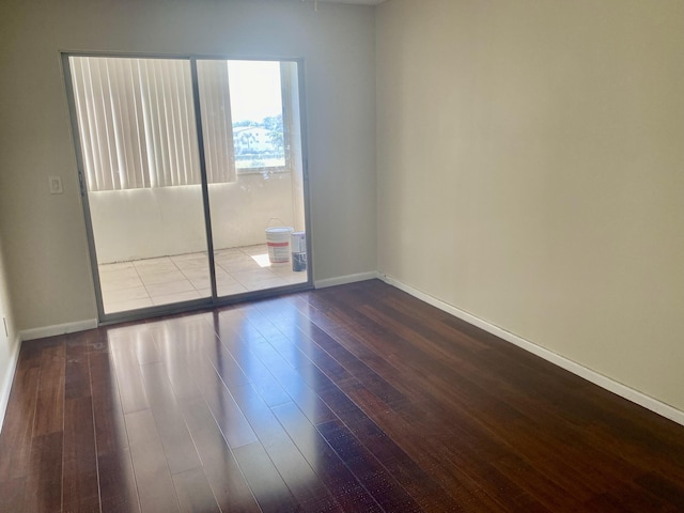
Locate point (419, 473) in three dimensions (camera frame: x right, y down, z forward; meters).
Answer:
(0.35, 0.98, 2.28)

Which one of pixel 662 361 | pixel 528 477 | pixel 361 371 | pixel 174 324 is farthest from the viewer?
pixel 174 324

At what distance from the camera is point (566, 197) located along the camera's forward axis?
302cm

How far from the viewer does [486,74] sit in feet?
11.6

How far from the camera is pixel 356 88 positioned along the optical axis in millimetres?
4832

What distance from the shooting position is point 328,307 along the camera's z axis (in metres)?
4.50

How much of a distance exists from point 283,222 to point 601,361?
9.64 ft

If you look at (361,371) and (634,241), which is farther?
(361,371)

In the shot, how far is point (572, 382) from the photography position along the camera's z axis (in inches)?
119

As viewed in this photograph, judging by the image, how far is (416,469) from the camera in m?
2.31

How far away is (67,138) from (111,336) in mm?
1564

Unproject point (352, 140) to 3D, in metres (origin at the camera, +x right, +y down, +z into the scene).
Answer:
(0.10, -1.12, 4.91)

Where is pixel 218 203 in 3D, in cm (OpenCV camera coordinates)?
(-110, -47, 452)

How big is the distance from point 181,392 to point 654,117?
300 centimetres

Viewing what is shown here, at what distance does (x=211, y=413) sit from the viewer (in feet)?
9.37

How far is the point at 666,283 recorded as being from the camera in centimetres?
255

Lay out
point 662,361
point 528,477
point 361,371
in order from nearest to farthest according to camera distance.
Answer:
point 528,477 < point 662,361 < point 361,371

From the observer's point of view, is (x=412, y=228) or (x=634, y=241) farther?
(x=412, y=228)

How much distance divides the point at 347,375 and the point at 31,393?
6.44 feet

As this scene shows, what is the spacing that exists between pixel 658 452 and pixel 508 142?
2.02 m

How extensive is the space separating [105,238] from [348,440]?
2.79 meters

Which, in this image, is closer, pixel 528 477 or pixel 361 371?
pixel 528 477

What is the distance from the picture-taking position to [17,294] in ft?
12.8
